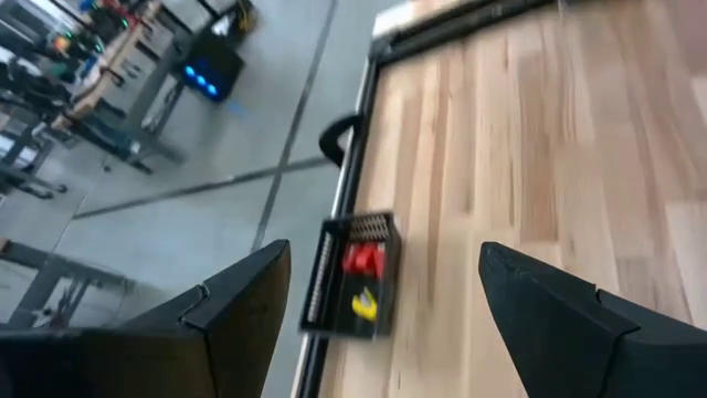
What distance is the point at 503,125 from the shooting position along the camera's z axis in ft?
1.56

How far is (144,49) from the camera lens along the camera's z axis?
11.598 feet

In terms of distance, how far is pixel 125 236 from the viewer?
325.6 centimetres

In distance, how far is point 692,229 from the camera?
1.020ft

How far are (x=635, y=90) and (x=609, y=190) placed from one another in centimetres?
13.1

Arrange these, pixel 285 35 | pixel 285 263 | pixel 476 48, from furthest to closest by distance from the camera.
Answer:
pixel 285 35, pixel 476 48, pixel 285 263

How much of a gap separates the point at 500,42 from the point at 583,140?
0.769ft

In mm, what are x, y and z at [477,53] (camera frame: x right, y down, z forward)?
(194, -238, 568)

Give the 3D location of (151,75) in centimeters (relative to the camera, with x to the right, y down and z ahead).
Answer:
(-189.8, -117.9, 329.8)

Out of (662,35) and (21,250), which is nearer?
(662,35)

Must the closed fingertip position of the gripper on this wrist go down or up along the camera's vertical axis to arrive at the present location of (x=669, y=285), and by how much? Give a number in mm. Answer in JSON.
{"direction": "down", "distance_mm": 52}

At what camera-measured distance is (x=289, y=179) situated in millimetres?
2222

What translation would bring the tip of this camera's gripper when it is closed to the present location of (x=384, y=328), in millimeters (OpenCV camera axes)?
(23, 124, 297)

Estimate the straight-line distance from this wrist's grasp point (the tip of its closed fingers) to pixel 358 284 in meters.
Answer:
0.38

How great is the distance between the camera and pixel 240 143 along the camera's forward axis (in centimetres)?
287.2

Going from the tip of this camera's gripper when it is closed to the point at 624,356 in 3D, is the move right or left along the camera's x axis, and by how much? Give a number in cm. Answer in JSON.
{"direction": "right", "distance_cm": 3.4}

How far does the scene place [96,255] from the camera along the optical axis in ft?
11.23

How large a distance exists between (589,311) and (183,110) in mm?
4394

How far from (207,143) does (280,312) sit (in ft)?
11.35

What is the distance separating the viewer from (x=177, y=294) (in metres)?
2.33

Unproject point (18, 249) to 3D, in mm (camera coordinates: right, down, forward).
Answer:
(-2179, 301, 2284)

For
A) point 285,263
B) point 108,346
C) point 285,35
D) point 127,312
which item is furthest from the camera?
point 285,35

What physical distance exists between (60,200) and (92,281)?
2764mm

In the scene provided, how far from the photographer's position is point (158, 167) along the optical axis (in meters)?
3.59

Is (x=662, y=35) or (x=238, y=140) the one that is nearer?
(x=662, y=35)

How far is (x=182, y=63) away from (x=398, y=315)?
3.54 metres

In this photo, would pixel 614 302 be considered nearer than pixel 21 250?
Yes
